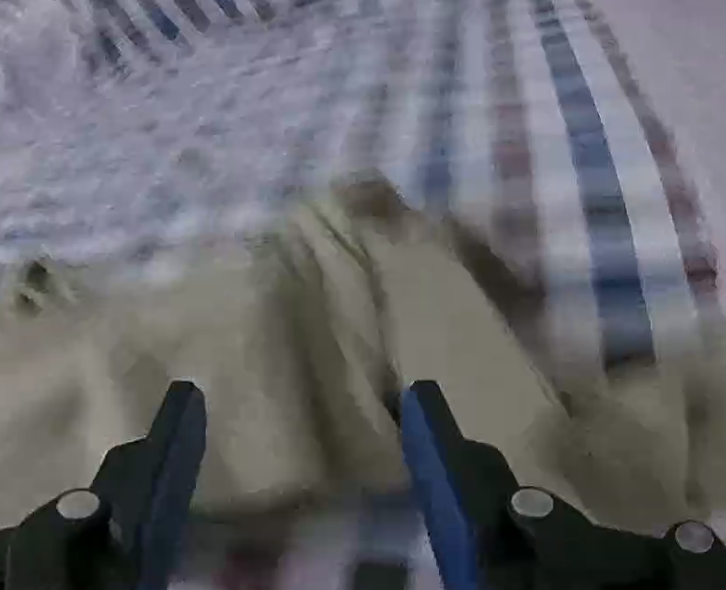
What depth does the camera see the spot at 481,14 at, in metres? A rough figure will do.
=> approx. 0.52 m
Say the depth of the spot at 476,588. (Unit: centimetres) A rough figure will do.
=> approx. 7 cm
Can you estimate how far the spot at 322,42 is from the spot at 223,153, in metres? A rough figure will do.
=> approx. 0.21 m
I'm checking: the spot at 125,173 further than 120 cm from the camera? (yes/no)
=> no
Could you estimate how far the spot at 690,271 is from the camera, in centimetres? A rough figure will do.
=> approx. 25 cm
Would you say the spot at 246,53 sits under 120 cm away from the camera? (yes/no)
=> yes
